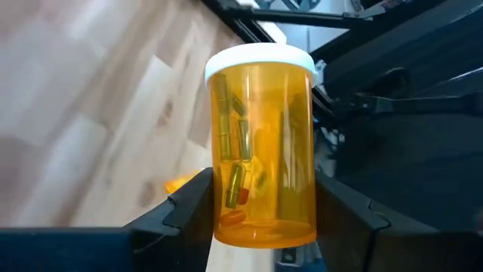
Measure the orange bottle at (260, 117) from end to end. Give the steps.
True size ≈ 7.3 cm
Opposite edges: (260, 43), (261, 248)
Size in pixels = sqrt((261 - 260)^2 + (248 - 43)^2) = 205 px
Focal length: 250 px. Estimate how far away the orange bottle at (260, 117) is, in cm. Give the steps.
Depth = focal length * true size / size in pixels = 250 * 7.3 / 205 = 8.9 cm
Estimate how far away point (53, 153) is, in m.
0.250
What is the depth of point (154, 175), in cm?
31.9
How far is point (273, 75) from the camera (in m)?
0.089
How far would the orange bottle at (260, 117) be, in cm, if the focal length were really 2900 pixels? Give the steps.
Depth = focal length * true size / size in pixels = 2900 * 7.3 / 205 = 103.3 cm
